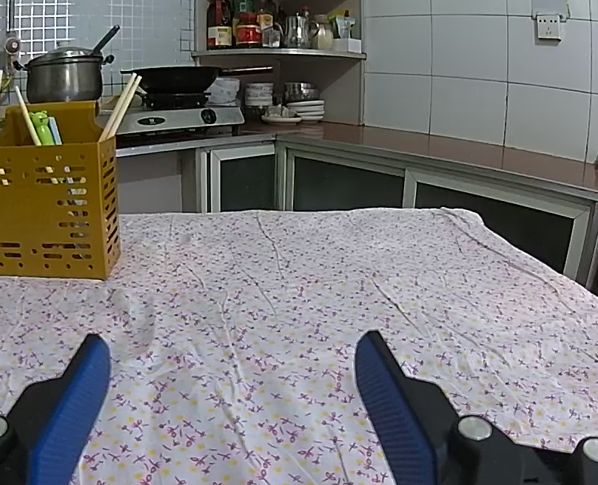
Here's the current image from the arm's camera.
Q: Need the farther of the point at [360, 32] and the counter at [451, 160] from the camera. Tell me briefly.
A: The farther one is the point at [360, 32].
Q: Need the farther of the point at [121, 137] and the cloth at [265, 307] from the camera. Tell me briefly.
A: The farther one is the point at [121, 137].
Q: Need the farther of the point at [460, 306] and the point at [438, 16] from the camera. Tell me briefly.
A: The farther one is the point at [438, 16].
Q: Need the farther of the point at [84, 290] and the point at [349, 250] from the camera. Tell me briefly.
A: The farther one is the point at [349, 250].
Q: Estimate how far the counter at [451, 160] lies from the cloth at [265, 307] in the physical scene. (in cm) Tell me briefly.
A: Estimated: 92.2 centimeters.
Q: the point at [158, 412] further than 20 centimeters from cam
Answer yes or no.
A: yes
Q: Distance from the point at [360, 32] to the point at [460, 306] (cm)? Tell me briefly.
A: Estimated: 177.6 centimeters.
Q: Estimate the true distance between the point at [349, 250] and the point at [158, 412]. (in cm) Tell me briefly.
A: Best guess: 30.9 centimeters.
